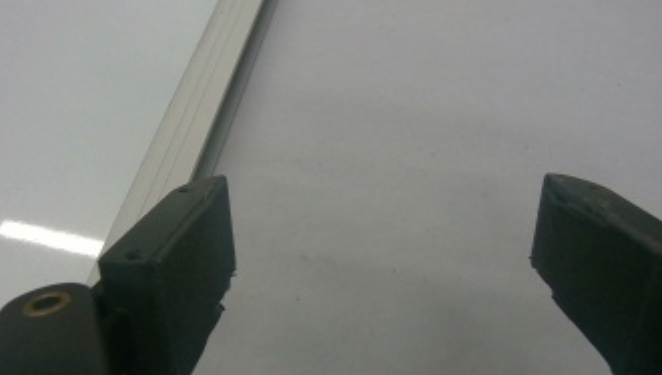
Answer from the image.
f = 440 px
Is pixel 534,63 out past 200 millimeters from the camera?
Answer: no
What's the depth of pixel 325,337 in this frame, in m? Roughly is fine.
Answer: 0.12 meters
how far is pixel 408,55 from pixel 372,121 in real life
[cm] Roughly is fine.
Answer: 4 centimeters
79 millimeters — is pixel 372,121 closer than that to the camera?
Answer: no
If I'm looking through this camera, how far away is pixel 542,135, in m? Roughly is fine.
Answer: 0.15 meters
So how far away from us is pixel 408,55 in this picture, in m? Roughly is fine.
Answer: 0.17 meters
